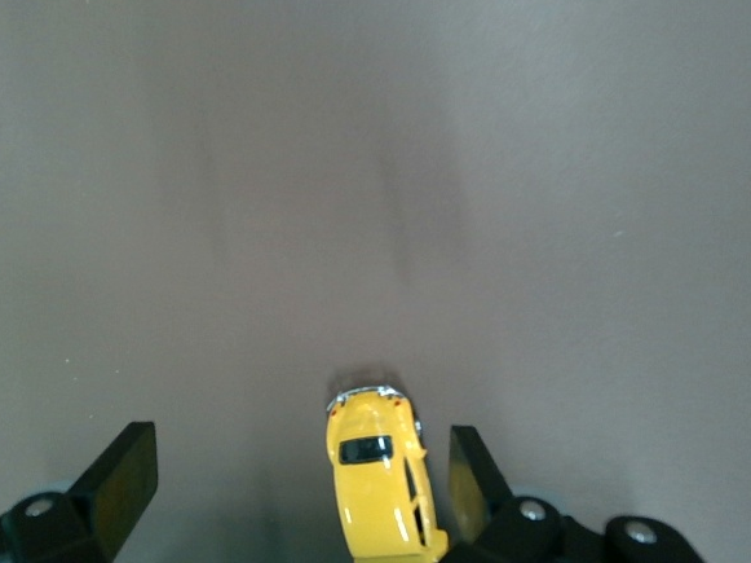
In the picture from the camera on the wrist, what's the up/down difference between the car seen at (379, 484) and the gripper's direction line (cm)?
down by 4.7
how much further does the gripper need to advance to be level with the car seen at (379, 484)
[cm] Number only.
4.9
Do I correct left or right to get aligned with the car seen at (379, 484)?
right
